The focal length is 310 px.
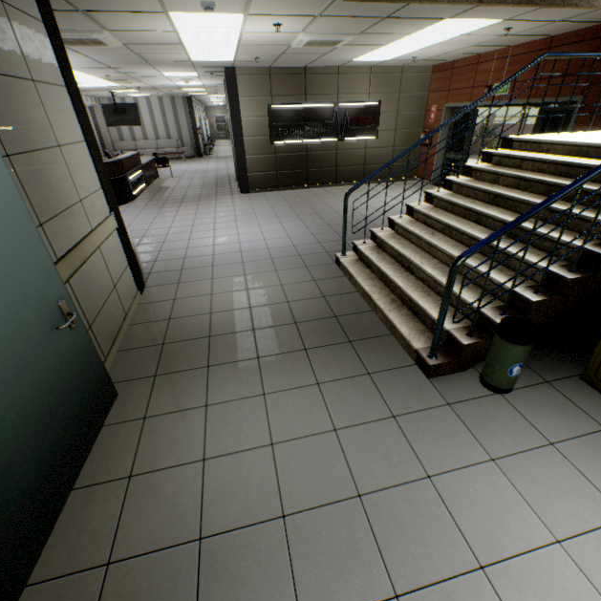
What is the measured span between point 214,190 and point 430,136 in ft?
26.3

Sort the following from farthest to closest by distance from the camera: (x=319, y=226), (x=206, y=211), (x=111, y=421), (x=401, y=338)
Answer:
1. (x=206, y=211)
2. (x=319, y=226)
3. (x=401, y=338)
4. (x=111, y=421)

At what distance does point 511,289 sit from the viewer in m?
2.62

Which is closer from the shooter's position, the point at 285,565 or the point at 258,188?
the point at 285,565

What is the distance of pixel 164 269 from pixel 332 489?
4.31 metres

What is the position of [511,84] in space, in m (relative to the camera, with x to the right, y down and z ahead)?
(4.79, -4.89, 6.89)

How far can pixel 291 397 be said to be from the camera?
8.87 feet

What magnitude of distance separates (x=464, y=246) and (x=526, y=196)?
0.88 meters

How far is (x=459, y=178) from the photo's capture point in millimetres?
4657

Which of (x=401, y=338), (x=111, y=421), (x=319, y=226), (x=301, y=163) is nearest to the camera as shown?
(x=111, y=421)

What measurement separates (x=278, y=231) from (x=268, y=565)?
5701mm

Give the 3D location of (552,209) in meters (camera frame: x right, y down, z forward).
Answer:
(2.63, -0.95, 3.18)

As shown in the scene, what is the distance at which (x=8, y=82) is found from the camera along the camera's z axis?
7.33ft

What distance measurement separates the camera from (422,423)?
7.96 ft

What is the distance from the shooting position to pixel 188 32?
4781mm

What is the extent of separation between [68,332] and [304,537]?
2.07 metres

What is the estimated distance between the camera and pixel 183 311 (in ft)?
13.1

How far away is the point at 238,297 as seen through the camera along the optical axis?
4223mm

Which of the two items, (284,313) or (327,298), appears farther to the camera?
(327,298)

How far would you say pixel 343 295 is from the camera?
417 centimetres

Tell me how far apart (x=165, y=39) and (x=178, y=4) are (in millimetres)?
1997

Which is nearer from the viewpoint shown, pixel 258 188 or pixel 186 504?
pixel 186 504

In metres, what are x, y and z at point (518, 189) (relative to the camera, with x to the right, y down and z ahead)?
(2.77, -1.41, 3.87)
